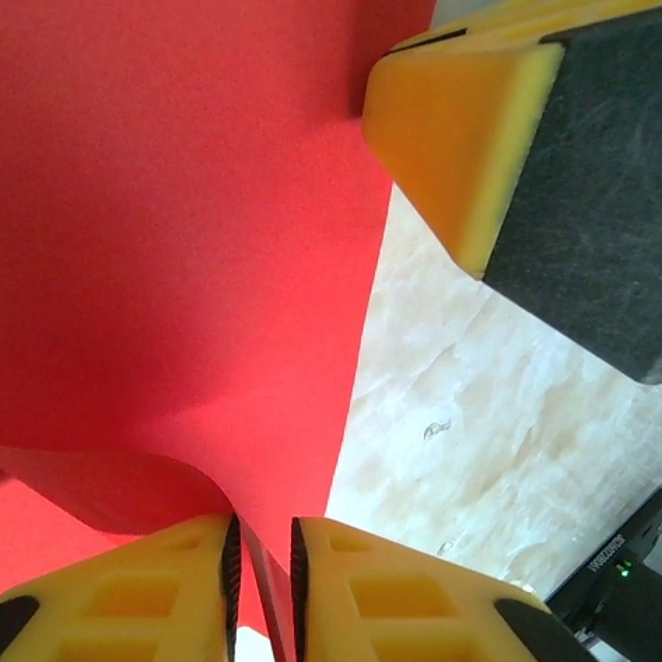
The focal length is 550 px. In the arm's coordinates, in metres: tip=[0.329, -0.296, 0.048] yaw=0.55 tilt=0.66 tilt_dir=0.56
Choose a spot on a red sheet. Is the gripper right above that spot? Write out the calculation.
Red sheet: at (123, 202)
Spot straight below the gripper: (174, 449)
Error right in the image ≈ -0.005 m
Error up in the image ≈ 0.053 m
Image right, in the arm's axes = (cos(yaw), sin(yaw)) = (cos(0.55), sin(0.55)) = (0.853, 0.523)
Image up, in the arm's axes = (-sin(yaw), cos(yaw)) = (-0.523, 0.853)
Move = error right * image right + error up * image up = -0.005 * (0.853, 0.523) + 0.053 * (-0.523, 0.853) = (-0.032, 0.043) m
New position = tip + move = (0.329, -0.296) + (-0.032, 0.043) = (0.297, -0.253) m
Distance to move = sqrt((-0.032)^2 + 0.043^2) = 0.054 m
Lined up (within 0.02 m)? 0.054 >= 0.02, so no
